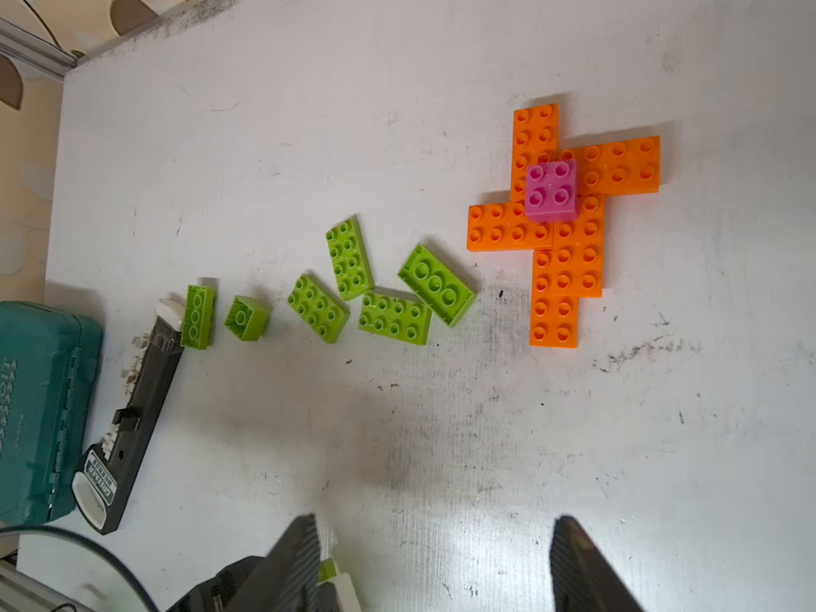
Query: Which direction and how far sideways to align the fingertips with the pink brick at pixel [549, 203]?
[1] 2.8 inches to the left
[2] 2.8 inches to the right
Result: [2]
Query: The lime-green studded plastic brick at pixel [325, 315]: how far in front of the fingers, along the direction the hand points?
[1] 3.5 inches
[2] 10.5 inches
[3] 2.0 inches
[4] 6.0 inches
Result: [2]
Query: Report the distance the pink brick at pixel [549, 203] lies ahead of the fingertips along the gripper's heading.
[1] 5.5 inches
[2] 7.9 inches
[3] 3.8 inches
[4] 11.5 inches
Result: [2]
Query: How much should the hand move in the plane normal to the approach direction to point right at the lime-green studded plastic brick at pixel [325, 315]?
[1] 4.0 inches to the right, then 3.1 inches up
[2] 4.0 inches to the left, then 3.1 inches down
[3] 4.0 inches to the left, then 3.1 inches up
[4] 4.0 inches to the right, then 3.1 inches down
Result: [2]
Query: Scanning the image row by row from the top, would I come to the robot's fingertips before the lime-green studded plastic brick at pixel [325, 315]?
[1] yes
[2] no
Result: [2]
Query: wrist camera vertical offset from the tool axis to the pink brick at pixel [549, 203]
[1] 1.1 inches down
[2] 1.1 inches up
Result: [2]
